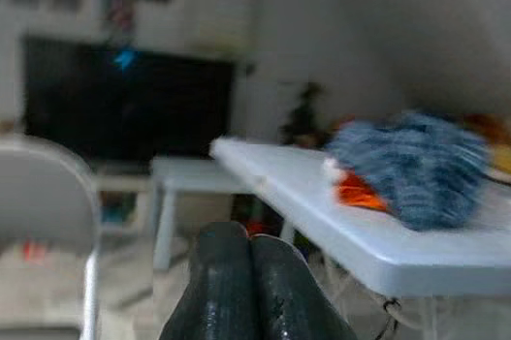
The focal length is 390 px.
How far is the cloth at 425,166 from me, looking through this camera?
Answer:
0.58 m
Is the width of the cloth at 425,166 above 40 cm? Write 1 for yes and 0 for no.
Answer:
0
